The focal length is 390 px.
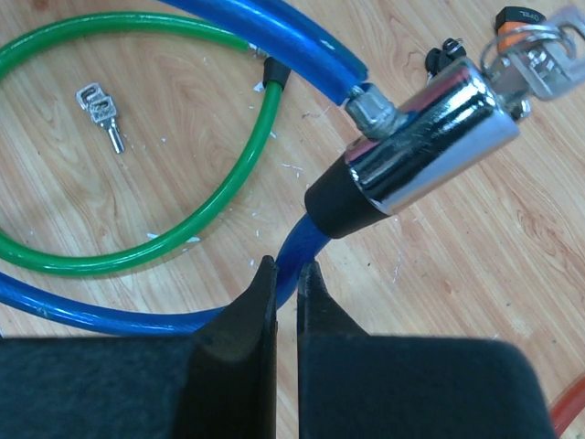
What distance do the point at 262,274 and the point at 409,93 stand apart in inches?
10.66

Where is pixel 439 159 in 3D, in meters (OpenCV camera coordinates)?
(0.035, -0.014, 0.091)

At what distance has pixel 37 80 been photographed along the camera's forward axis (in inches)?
11.09

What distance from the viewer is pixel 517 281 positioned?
11.95 inches

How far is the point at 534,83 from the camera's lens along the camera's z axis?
84 millimetres

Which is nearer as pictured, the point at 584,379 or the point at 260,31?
the point at 260,31

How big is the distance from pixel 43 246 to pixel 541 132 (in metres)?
0.410

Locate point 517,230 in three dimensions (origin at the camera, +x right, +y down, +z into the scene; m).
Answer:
(0.187, 0.009, 0.316)

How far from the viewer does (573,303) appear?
12.07 inches

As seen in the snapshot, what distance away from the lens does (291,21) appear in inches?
3.57

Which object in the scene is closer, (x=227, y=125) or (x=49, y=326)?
(x=49, y=326)

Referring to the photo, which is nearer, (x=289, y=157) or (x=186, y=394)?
(x=186, y=394)

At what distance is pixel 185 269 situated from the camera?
263 mm

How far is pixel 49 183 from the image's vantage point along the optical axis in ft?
0.865

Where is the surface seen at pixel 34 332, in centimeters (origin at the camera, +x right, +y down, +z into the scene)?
(-15.3, 6.7, 23.9)

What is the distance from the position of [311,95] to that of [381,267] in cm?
14.8

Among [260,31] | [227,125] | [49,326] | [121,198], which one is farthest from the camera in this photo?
[227,125]

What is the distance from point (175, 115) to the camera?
0.959 ft

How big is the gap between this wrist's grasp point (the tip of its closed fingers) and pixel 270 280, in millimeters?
33

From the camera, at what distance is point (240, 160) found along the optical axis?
272 millimetres

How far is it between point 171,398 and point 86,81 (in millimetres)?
311

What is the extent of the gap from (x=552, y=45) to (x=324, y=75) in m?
0.050

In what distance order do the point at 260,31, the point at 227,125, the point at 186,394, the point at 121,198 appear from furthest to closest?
the point at 227,125, the point at 121,198, the point at 260,31, the point at 186,394

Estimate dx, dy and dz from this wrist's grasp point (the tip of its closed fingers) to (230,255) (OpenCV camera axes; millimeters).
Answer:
(-42, 6, 121)

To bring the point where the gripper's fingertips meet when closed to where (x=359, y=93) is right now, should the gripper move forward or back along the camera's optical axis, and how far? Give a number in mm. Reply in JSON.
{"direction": "back", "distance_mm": 55}

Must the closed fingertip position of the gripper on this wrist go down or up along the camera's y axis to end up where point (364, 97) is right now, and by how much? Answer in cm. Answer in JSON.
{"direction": "up", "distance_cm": 4.8}

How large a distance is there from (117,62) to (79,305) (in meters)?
0.197
